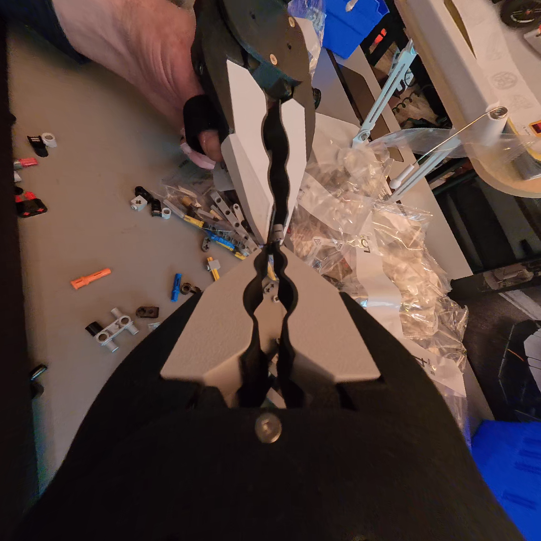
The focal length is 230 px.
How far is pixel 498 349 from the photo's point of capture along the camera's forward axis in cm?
34.1

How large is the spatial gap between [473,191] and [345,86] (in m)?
0.929

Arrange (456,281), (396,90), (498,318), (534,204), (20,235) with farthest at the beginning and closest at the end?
(396,90) → (534,204) → (456,281) → (498,318) → (20,235)

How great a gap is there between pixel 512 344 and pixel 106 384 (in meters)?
0.481

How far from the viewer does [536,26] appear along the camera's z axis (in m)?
0.203

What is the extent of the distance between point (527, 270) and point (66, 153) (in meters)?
0.571

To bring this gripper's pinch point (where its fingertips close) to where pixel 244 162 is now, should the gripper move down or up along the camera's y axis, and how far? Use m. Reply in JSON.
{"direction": "up", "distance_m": 0.047}

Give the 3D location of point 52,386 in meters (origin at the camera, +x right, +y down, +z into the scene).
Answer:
(-0.137, 0.073, 0.142)

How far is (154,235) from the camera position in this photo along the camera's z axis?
20.2 centimetres

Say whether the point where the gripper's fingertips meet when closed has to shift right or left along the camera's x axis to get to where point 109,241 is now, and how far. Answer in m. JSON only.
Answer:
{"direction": "left", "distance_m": 0.131}

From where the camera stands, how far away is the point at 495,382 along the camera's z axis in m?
0.348

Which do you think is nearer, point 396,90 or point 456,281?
point 456,281

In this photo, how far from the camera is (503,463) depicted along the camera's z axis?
0.845ft

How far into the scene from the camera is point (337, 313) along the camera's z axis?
85mm

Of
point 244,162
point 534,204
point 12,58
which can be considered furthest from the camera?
point 534,204

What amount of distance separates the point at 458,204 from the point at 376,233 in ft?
3.635

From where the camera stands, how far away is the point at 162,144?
0.234 meters

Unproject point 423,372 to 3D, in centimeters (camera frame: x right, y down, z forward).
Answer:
(4.4, 2.9, 6.5)

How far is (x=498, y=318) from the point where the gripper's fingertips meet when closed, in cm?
39.4

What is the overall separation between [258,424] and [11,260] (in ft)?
0.616

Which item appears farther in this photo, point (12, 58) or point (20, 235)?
point (12, 58)

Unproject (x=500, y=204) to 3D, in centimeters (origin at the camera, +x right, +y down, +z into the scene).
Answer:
(97.5, -27.9, 96.3)

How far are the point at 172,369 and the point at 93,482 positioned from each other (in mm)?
26

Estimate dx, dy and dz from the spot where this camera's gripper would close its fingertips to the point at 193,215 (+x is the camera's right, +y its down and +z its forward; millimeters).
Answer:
(-75, -38, 65)

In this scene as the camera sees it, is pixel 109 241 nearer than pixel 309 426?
No

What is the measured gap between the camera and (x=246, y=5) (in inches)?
5.10

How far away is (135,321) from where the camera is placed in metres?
0.175
